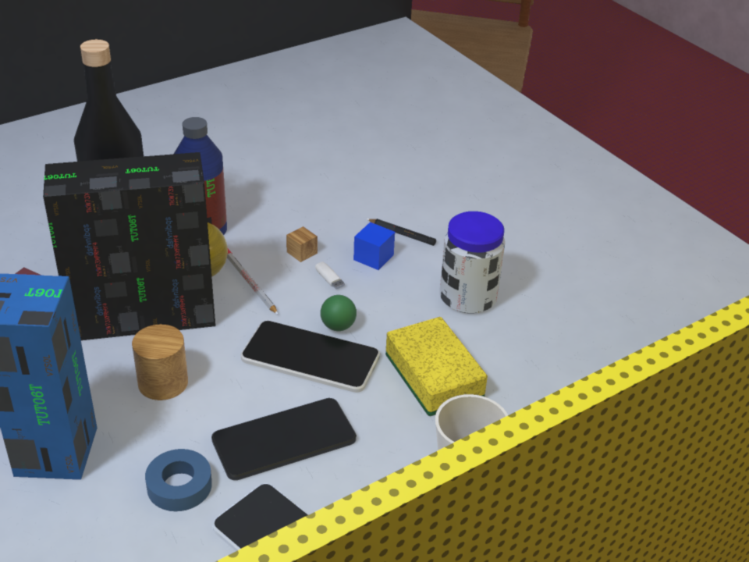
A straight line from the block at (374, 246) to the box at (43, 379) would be 19.0 inches long.
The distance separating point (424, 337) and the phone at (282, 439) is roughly 8.0 inches.
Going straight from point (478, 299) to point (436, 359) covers 5.1 inches.
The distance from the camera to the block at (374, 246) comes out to 52.4 inches.
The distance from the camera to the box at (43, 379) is 38.7 inches.
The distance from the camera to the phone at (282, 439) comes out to 43.8 inches.
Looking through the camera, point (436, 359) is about 46.2 inches away.
